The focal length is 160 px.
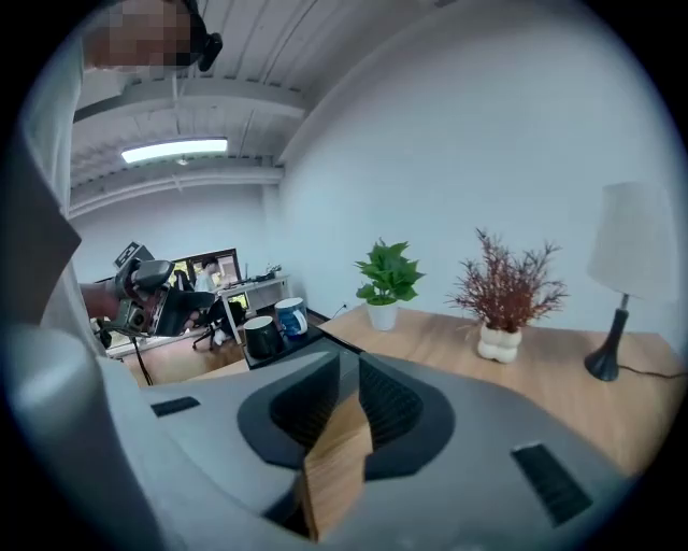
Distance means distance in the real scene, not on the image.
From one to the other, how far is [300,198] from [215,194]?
6.147 feet

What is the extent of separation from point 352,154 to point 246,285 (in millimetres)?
2080

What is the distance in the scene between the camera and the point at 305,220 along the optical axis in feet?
6.920

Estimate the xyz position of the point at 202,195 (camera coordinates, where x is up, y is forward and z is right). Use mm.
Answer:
(1433, 2252, -2615)

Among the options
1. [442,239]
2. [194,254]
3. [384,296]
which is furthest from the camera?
[194,254]

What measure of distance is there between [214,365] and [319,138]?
2.976 meters

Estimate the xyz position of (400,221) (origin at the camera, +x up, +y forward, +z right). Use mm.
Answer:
(366, 1083, 396)

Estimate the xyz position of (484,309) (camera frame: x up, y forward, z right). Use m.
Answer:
(-0.080, 0.285, 0.306)

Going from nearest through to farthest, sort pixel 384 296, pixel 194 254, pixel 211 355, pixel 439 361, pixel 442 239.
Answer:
pixel 439 361
pixel 384 296
pixel 442 239
pixel 211 355
pixel 194 254

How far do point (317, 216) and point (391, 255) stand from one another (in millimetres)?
1582

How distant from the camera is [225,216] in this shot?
260.1 cm

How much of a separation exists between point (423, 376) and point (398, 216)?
116.5cm

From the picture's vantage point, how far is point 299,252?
2442 mm

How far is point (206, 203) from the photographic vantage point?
7.650ft

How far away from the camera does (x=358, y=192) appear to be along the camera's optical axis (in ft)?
4.338

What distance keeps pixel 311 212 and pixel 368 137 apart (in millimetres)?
1123

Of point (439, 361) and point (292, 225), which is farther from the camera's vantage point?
point (292, 225)

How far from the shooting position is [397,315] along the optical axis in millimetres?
595

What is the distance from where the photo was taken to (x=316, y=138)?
1.601m

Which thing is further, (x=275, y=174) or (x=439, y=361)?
(x=275, y=174)

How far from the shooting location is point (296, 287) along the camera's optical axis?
111.51 inches

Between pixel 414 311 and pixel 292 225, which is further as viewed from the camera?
pixel 292 225

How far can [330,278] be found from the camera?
1940 mm
